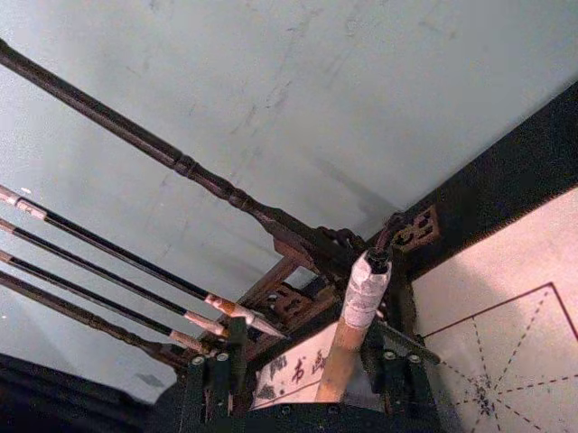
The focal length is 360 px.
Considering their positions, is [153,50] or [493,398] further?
[153,50]

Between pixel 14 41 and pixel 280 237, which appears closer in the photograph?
pixel 280 237

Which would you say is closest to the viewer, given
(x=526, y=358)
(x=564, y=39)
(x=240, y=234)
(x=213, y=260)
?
(x=526, y=358)

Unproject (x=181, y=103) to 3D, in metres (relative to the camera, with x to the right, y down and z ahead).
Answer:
(-0.097, -0.104, 0.324)

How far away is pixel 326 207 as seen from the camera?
0.384 meters

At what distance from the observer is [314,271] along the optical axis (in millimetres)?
250

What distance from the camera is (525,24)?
0.244 m

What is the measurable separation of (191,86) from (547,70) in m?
0.282

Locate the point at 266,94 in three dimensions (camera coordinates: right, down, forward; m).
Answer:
(-0.017, -0.106, 0.307)

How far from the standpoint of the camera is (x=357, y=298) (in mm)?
140

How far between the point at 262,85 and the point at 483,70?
0.569 ft

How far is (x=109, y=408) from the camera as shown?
0.882m

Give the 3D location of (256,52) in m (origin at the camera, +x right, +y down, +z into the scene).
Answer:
(-0.025, -0.132, 0.284)

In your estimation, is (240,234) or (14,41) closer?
(14,41)

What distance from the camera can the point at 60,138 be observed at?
0.375 meters

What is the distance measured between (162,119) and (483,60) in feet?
0.913

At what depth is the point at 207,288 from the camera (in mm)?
526

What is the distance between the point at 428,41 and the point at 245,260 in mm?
322

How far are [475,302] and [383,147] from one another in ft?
0.511

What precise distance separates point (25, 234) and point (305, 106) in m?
0.254

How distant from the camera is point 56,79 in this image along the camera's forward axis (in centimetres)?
20.4

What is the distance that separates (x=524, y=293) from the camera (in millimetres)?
207

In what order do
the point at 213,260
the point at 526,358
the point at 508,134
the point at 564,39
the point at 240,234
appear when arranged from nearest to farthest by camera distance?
the point at 526,358, the point at 564,39, the point at 508,134, the point at 240,234, the point at 213,260
